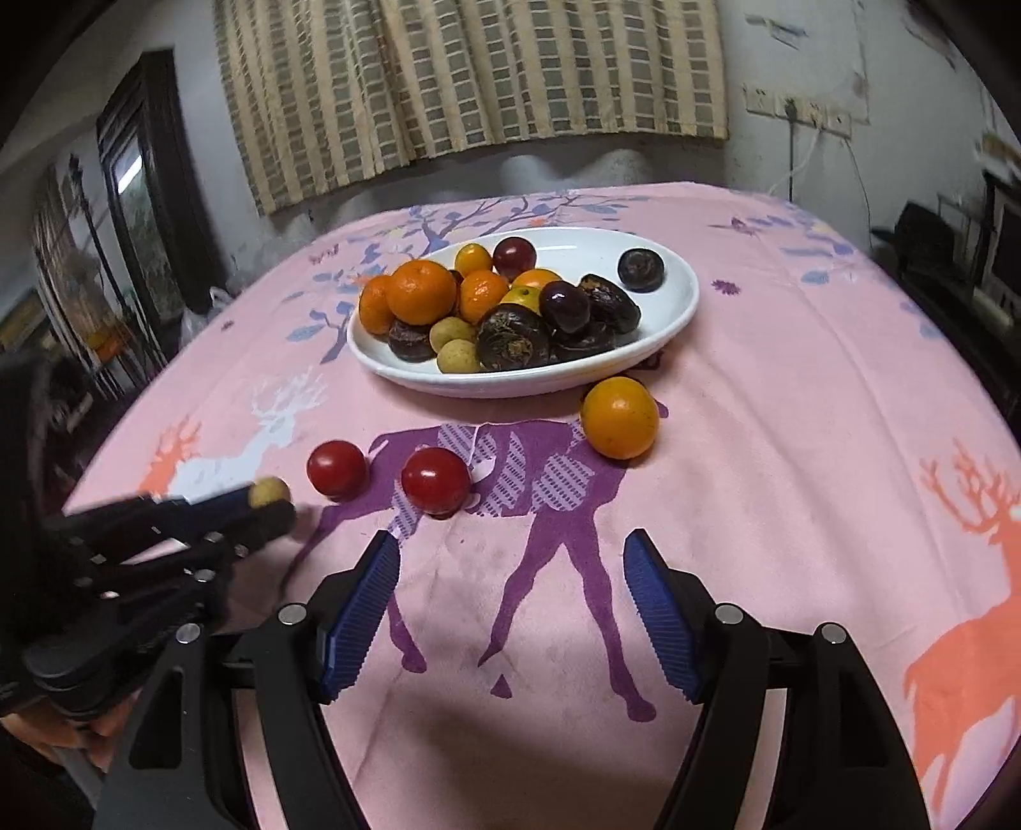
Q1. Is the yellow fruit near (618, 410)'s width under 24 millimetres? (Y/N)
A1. N

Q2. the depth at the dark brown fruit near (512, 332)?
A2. Looks like 198 millimetres.

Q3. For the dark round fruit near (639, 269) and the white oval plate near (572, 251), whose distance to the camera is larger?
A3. The white oval plate is more distant.

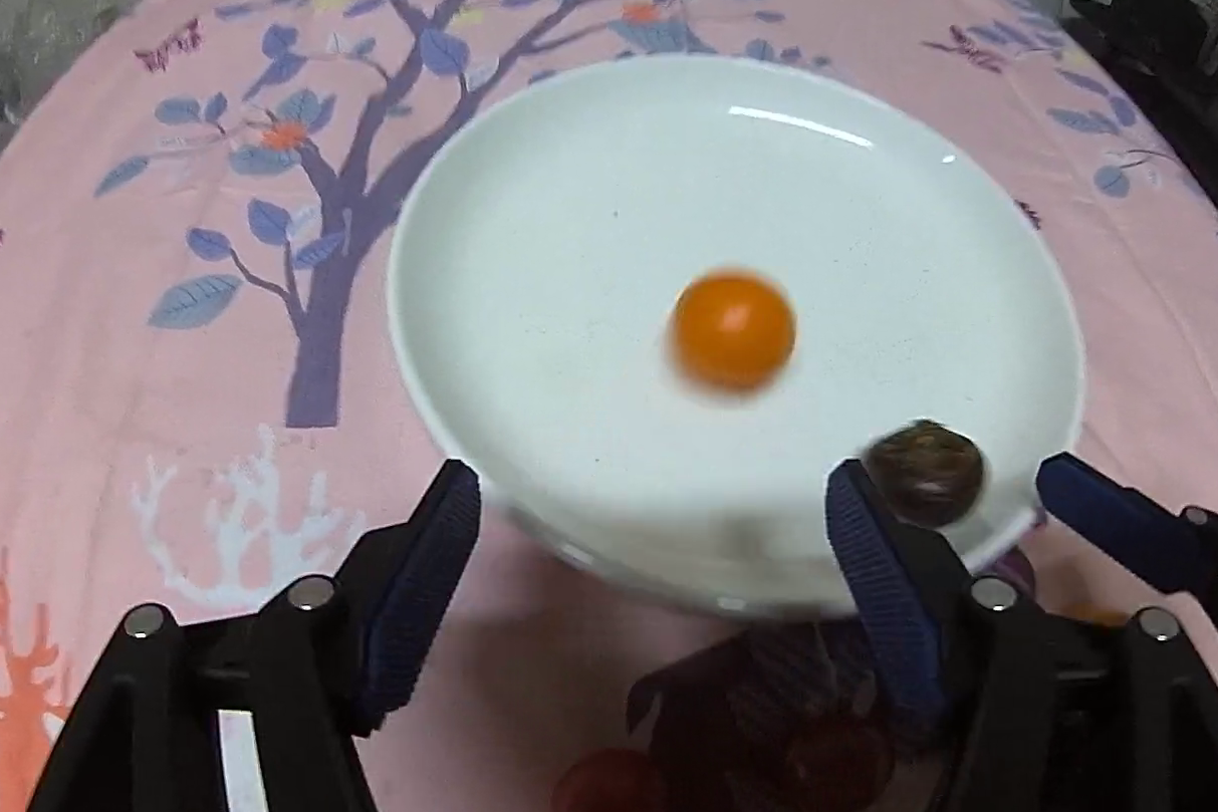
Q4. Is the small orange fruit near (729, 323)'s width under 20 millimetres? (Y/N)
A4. N

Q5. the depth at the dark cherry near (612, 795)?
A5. Looks like 110 millimetres.

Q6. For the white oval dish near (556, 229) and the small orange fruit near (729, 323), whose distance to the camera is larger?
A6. The white oval dish is more distant.

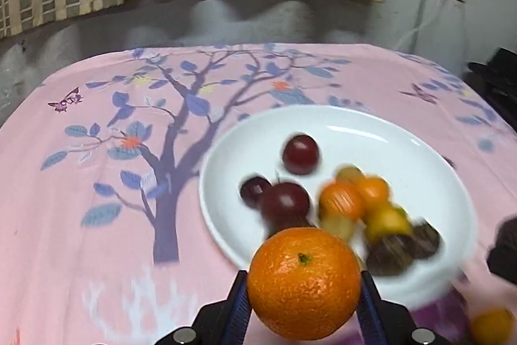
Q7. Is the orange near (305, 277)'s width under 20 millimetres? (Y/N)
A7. N

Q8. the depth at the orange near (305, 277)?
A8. Looks like 98 millimetres.

